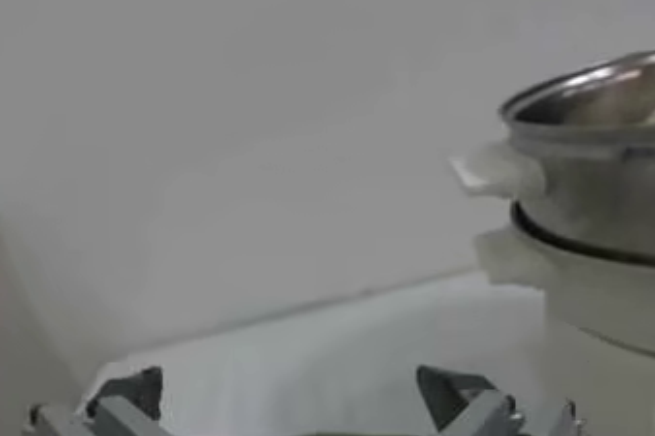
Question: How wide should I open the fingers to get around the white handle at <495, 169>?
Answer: About 5.3 centimetres.

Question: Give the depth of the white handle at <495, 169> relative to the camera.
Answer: About 38.3 centimetres.

